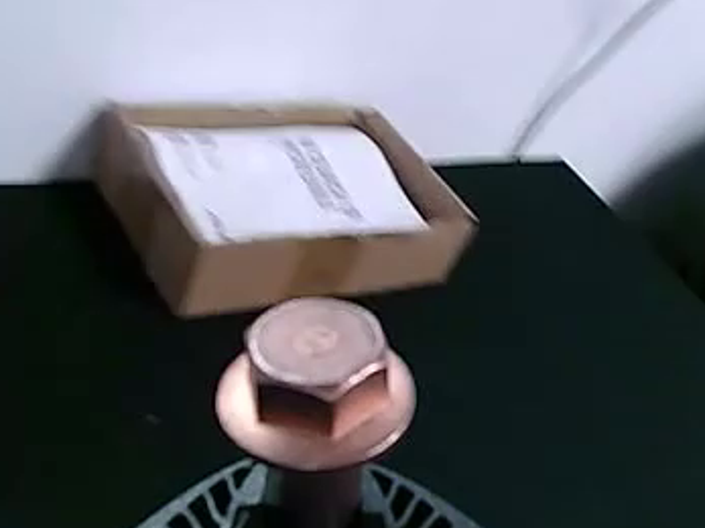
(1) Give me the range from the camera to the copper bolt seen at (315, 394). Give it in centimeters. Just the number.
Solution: 10.1
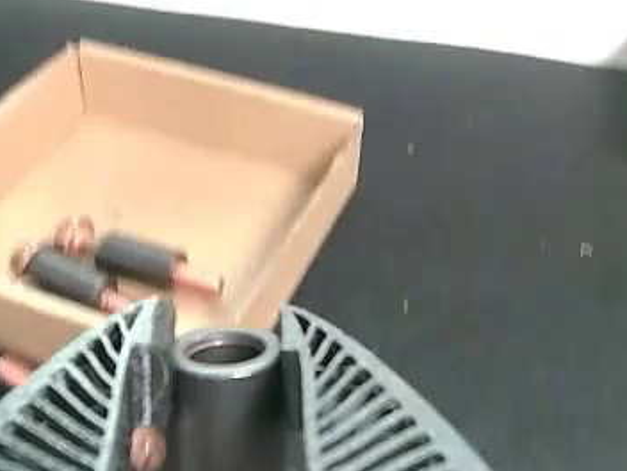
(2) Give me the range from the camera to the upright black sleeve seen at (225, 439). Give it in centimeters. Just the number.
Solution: 12.7
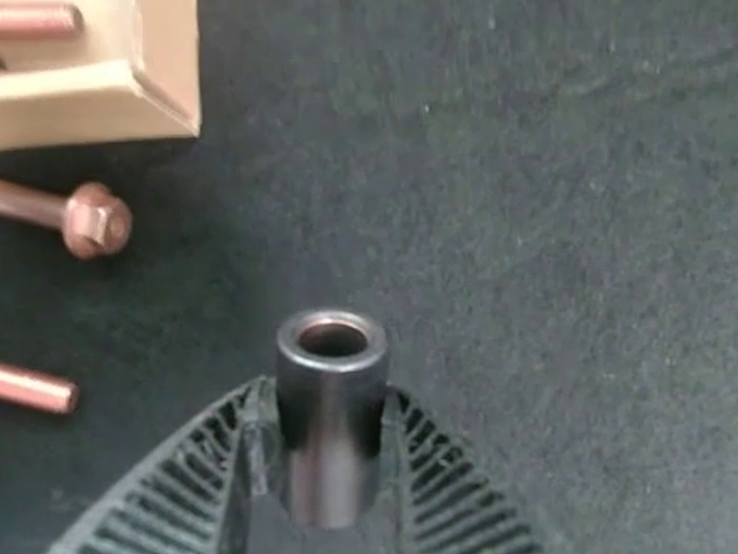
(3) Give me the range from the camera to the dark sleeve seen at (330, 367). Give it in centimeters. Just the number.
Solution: 11.8
